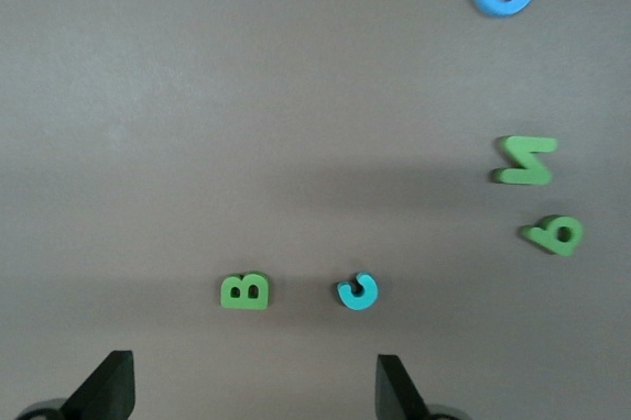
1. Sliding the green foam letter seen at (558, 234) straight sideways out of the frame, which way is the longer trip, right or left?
Left.
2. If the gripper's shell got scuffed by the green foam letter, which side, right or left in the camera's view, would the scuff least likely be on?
Left.
